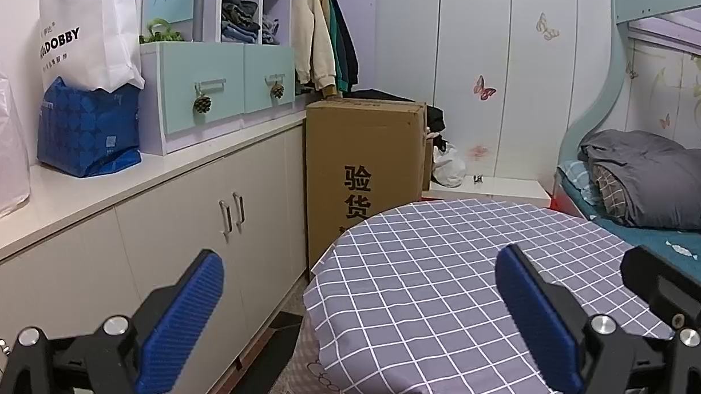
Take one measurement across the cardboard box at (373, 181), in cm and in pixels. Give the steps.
Physical size: about 45.8 cm
Endpoints: (306, 183), (422, 181)
Size in pixels = sqrt((422 - 306)^2 + (183 - 181)^2) = 116 px
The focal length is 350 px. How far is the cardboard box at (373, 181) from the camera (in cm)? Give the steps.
Distance = focal length * physical size / size in pixels = 350 * 45.8 / 116 = 138.2 cm
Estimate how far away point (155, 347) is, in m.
0.064
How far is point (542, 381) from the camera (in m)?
0.269
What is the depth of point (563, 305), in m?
0.073
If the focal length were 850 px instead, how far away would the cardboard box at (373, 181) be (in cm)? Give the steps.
Distance = focal length * physical size / size in pixels = 850 * 45.8 / 116 = 335.6 cm
